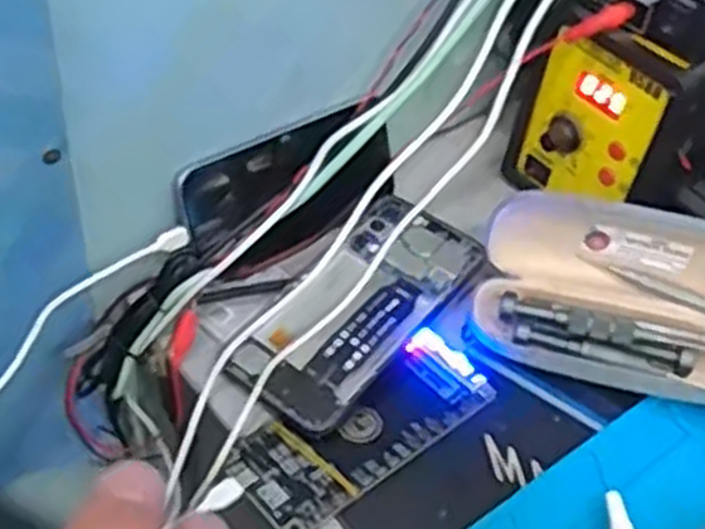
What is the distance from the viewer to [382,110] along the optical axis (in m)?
0.471

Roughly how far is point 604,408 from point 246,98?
0.258 m

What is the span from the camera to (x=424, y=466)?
1.569 feet

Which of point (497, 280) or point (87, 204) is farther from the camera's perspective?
point (497, 280)

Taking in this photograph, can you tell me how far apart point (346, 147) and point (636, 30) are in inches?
7.09

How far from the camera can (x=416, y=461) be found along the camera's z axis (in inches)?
18.86

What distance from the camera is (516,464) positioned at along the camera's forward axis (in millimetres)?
488

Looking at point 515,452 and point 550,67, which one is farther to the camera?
point 550,67

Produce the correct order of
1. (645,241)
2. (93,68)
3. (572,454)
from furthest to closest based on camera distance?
1. (645,241)
2. (572,454)
3. (93,68)

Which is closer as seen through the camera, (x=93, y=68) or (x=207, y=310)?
(x=93, y=68)

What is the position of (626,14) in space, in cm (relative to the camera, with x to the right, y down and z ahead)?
(14.9, -13.6, 51.4)

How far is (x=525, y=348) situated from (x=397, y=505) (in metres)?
0.118

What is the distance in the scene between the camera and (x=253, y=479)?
0.460m

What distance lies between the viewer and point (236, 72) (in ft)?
1.657

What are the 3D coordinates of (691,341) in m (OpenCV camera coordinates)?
(0.185, 0.042, 0.523)

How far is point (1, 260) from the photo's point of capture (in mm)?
462

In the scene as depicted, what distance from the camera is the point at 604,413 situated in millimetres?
510

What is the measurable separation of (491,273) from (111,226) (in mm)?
219

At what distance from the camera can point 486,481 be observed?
478 millimetres

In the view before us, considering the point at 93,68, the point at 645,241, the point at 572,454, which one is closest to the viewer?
the point at 93,68

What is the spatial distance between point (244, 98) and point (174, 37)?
0.200 ft

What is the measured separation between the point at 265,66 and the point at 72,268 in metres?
0.152

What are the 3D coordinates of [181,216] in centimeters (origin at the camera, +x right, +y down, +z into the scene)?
(-9.6, -2.7, 52.6)
